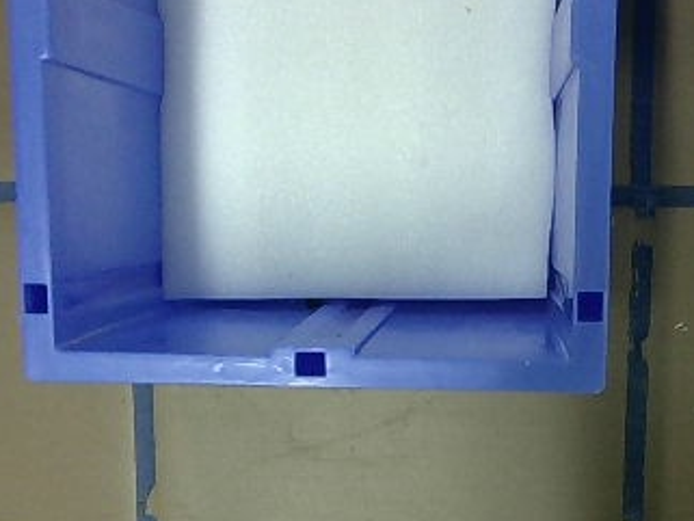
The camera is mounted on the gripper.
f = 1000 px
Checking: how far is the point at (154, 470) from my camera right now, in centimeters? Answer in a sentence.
In this image, the depth of the point at (154, 470) is roughly 49.9 centimeters.

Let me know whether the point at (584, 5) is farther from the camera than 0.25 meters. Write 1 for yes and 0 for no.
1

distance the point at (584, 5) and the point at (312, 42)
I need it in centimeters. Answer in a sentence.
In the real scene, the point at (584, 5) and the point at (312, 42) are separated by 14.9 centimeters, point to point.

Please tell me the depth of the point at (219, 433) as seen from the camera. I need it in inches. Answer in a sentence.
From the viewpoint of this photo, the point at (219, 433) is 19.4 inches away.

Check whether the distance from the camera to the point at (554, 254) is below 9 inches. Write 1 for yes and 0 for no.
0

